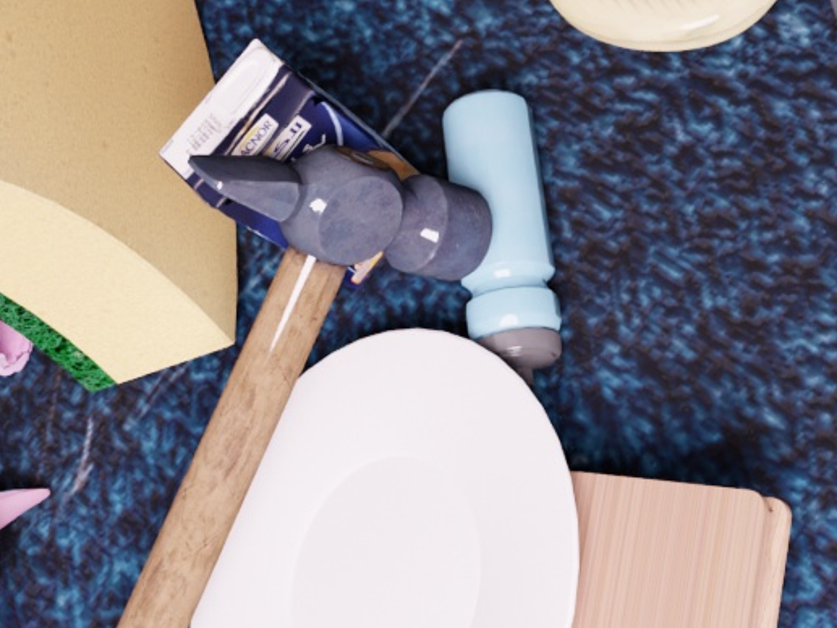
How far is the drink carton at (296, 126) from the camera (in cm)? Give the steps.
Edges: (250, 42), (410, 174)
True span: about 8.8 cm
Span in pixels = sqrt((410 - 250)^2 + (174 - 42)^2) = 207 px
Focal length: about 1490 px
Depth = focal length * true span / span in pixels = 1490 * 8.8 / 207 = 63.3 cm
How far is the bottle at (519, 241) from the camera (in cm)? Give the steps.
Edges: (487, 90), (523, 378)
True span: about 12.5 cm
Span in pixels = sqrt((523 - 487)^2 + (378 - 90)^2) = 290 px
Depth = focal length * true span / span in pixels = 1490 * 12.5 / 290 = 64.2 cm
